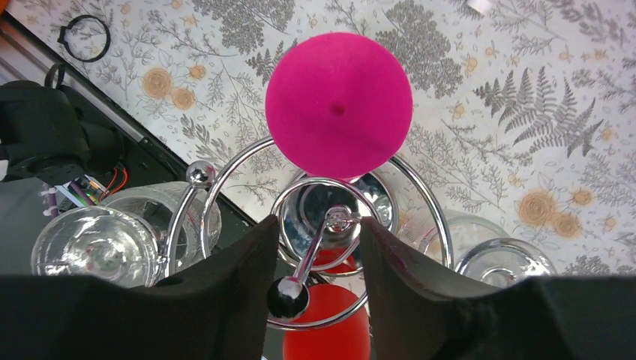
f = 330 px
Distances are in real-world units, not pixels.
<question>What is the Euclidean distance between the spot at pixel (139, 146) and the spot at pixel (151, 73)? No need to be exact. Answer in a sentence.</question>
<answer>They're about 10 cm apart.</answer>
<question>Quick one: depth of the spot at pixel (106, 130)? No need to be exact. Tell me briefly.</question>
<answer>Depth: 39 cm.</answer>
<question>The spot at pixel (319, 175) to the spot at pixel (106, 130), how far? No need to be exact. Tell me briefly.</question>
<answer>Just about 35 cm.</answer>
